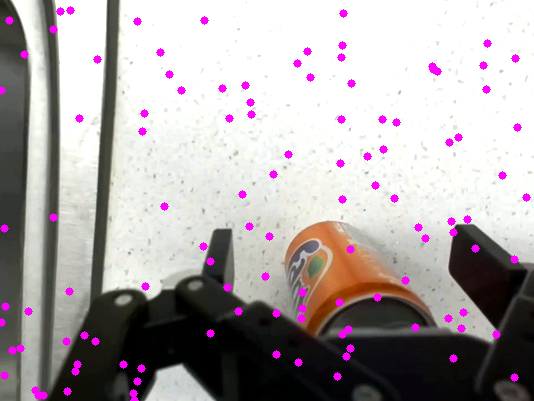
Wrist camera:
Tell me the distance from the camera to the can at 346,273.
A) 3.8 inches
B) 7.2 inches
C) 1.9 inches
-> B)
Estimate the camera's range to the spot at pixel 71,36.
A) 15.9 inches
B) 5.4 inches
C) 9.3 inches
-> C)
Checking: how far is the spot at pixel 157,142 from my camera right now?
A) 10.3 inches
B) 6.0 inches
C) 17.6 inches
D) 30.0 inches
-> A)
